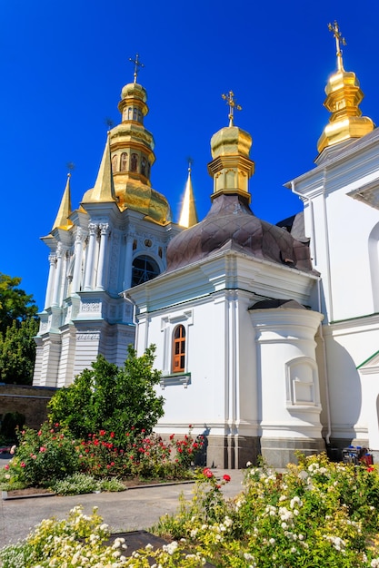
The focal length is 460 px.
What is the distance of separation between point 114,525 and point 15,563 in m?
1.80

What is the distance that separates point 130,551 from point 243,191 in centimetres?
1533

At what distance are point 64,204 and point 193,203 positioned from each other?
10.3 m

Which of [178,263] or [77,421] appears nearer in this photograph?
[77,421]

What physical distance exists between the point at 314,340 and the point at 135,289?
6.40m

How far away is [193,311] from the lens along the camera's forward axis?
13.9 metres

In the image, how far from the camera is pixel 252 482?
18.8ft

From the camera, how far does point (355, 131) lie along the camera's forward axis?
1802cm

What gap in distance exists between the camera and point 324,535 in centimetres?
343

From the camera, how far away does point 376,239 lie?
13.4 meters

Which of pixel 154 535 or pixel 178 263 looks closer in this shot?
pixel 154 535

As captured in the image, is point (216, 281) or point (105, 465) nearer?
point (105, 465)

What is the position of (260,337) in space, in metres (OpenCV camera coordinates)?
(1.94, 1.45, 12.61)

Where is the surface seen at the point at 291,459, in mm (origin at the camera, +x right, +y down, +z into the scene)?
(2498, 4315, 11328)

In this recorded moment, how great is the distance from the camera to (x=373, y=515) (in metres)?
5.07

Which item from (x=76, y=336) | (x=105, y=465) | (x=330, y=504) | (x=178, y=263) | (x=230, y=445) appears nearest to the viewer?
(x=330, y=504)

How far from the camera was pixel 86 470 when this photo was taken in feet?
28.8

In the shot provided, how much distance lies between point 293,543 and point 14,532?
3.09m

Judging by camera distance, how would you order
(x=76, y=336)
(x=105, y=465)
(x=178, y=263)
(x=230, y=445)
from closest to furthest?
(x=105, y=465) → (x=230, y=445) → (x=178, y=263) → (x=76, y=336)

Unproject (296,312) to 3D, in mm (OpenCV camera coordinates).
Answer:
(2900, 774, 12484)

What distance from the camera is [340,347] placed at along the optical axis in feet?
43.4

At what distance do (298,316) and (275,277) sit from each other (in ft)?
5.78

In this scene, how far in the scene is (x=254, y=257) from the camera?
1307 cm
